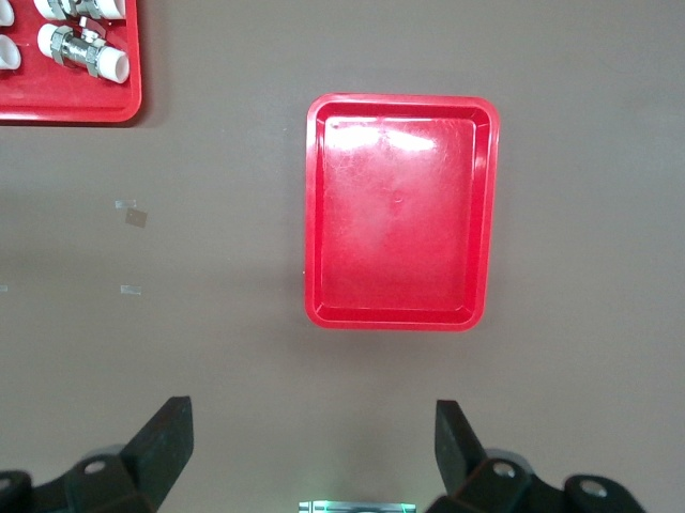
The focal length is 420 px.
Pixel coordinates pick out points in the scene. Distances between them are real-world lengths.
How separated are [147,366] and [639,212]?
2.611 ft

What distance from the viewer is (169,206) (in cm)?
61.3

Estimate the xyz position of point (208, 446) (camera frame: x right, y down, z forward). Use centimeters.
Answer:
(-22.7, 31.2, 68.2)

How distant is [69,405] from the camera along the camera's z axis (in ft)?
2.195

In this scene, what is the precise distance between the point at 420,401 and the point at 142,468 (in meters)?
0.607

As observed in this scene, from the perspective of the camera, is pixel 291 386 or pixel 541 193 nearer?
pixel 541 193

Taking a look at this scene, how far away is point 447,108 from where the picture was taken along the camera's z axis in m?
0.569

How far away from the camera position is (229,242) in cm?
62.3

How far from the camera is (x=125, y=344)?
65.1 centimetres

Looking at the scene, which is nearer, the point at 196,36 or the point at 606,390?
the point at 196,36

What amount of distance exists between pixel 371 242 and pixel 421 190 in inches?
4.11

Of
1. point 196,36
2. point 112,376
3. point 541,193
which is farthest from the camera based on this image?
point 112,376

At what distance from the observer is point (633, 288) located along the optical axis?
63.5 centimetres

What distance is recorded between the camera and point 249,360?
25.82 inches

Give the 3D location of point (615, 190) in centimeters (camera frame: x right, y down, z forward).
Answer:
(40.2, -10.0, 61.0)

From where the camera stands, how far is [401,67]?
0.579 metres

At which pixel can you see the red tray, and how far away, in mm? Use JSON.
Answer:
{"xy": [398, 214], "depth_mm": 614}

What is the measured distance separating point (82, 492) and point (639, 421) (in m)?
0.824
